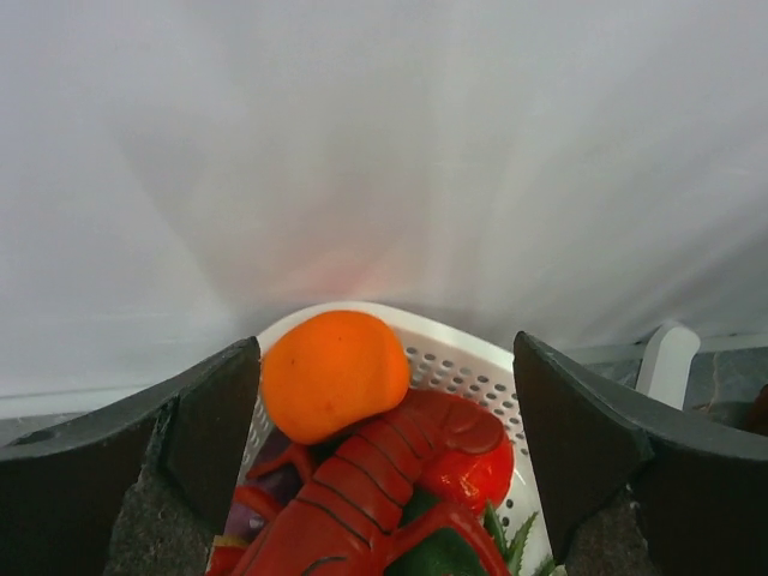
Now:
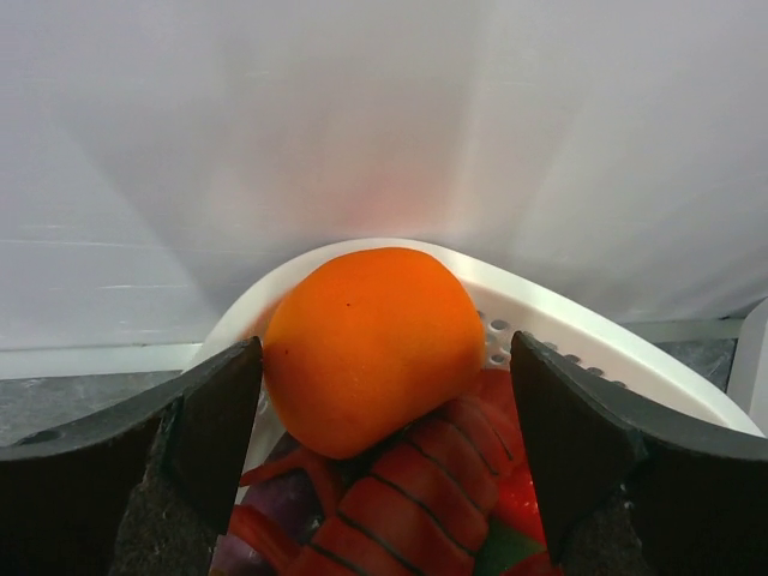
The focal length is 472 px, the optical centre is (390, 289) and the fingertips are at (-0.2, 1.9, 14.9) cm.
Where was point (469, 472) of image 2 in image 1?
[401, 455]
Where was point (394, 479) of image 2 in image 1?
[350, 458]
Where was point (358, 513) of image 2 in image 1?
[327, 478]
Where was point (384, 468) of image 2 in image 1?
[343, 451]
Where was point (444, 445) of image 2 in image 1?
[383, 438]
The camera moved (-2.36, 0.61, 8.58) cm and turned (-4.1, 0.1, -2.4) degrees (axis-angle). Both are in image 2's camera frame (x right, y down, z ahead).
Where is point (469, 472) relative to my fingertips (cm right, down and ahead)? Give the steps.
Match in image 1: (401, 455)
Lens distortion: small
With the camera's turn undone = (401, 455) rotated by (4.1, -0.1, 2.4) degrees = (394, 418)
Shift in x = 394 - 469 = -75 px
Pixels from centre = 394 - 390 = 4 px
Depth = (focal length * move right - pixels from centre * move ahead) / shift = (472 * (-2.36) - 4 * 8.58) / (-75) = (-1113.92 - 34.32) / (-75) = -1148.24 / (-75) = 15.3 cm
Right of the camera = (x - centre x) * depth / focal length = (469 - 390) * 15.3 / 472 = 2.6 cm
Down from the camera = (y - centre y) * depth / focal length = (472 - 289) * 15.3 / 472 = 5.9 cm
Offset = (right, down, depth) - fingertips = (2.6, 5.9, 15.3) - (-0.2, 1.9, 14.9) = (2.8, 4.0, 0.4) cm
Between the fingers? no
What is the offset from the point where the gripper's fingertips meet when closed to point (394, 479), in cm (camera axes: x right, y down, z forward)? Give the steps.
Match in image 1: (350, 458)
Lens distortion: small
With the camera's turn undone = (350, 458) rotated by (4.1, -0.1, 2.4) degrees = (344, 419)
Shift in y = 419 - 479 = -60 px
Pixels from centre = 419 - 289 = 130 px
Depth = (focal length * move down - pixels from centre * move ahead) / shift = (472 * 0.61 - 130 * 8.58) / (-60) = (287.92 - 1115.4) / (-60) = -827.48 / (-60) = 13.8 cm
Right of the camera = (x - centre x) * depth / focal length = (394 - 390) * 13.8 / 472 = 0.1 cm
Down from the camera = (y - centre y) * depth / focal length = (479 - 289) * 13.8 / 472 = 5.6 cm
Offset = (right, down, depth) - fingertips = (0.1, 5.6, 13.8) - (-0.2, 1.9, 14.9) = (0.3, 3.7, -1.1) cm
Between the fingers? maybe
